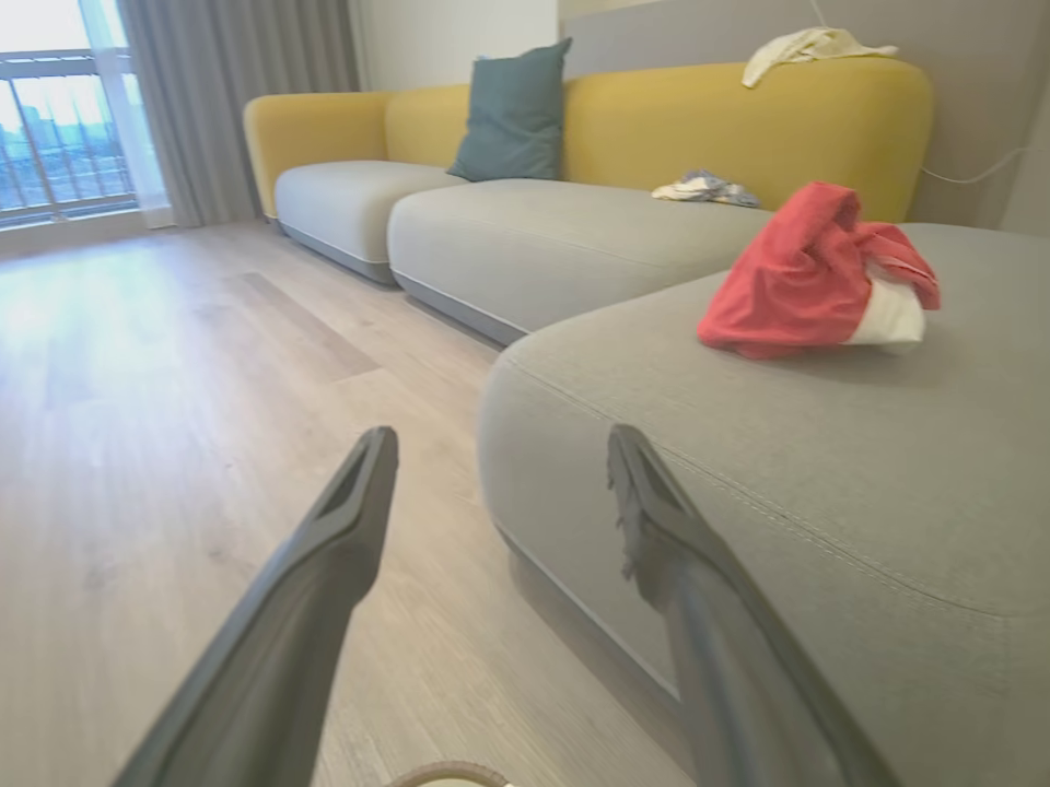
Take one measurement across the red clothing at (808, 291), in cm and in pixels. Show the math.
Physical size ≈ 14.2 cm
Endpoints: (749, 244), (879, 347)
Size in pixels = √((879 − 749)² + (347 − 244)²) = 166 px
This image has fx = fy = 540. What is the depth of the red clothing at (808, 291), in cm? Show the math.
Distance = focal length × physical size ÷ size in pixels = 540 × 14.2 ÷ 166 = 46.2 cm
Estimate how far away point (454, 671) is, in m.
0.630
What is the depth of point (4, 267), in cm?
241.3
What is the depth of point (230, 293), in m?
1.945
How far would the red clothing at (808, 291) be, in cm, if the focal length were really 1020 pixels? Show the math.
Distance = focal length × physical size ÷ size in pixels = 1020 × 14.2 ÷ 166 = 87.3 cm
